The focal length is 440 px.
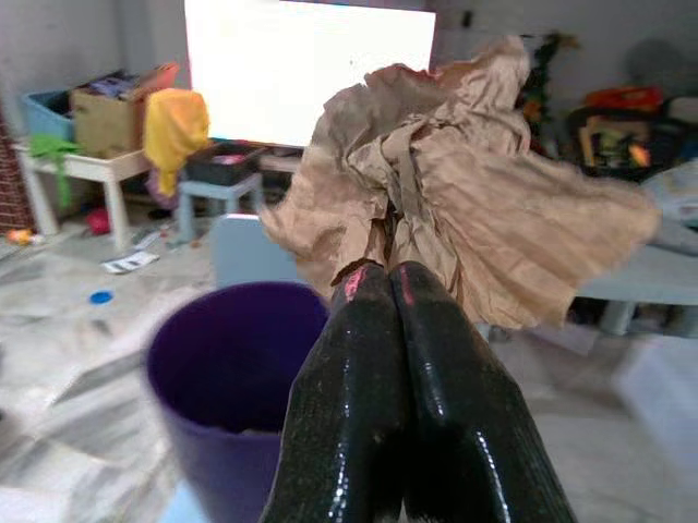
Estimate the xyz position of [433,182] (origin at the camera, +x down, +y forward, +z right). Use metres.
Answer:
(-0.022, 0.135, 0.026)

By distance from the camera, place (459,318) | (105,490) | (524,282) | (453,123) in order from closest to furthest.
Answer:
(459,318) → (524,282) → (453,123) → (105,490)

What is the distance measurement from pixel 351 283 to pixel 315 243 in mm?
70

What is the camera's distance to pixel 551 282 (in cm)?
11.5

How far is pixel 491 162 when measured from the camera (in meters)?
0.13

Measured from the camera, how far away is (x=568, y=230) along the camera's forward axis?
4.42 inches

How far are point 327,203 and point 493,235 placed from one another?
5.9 cm

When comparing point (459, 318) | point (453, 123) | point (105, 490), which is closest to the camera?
point (459, 318)

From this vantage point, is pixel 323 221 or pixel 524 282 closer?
pixel 524 282

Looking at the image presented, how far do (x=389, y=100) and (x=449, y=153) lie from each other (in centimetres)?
3.4

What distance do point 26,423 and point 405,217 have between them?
4.398ft

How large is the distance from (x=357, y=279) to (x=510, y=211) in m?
0.06

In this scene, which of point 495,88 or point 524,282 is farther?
point 495,88

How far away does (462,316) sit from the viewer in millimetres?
72

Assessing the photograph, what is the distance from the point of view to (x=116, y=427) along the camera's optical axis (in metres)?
1.11

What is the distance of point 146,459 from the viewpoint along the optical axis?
103.8 cm

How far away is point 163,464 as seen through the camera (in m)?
1.03

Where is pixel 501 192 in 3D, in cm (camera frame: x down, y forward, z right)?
(-1.8, 12.5, 4.3)

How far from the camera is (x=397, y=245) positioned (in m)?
0.14

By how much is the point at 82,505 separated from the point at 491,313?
114.2cm

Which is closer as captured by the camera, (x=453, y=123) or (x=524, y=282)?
(x=524, y=282)

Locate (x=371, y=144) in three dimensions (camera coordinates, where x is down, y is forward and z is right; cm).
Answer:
(-3.7, 15.1, 0.8)

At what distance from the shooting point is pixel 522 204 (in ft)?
0.39
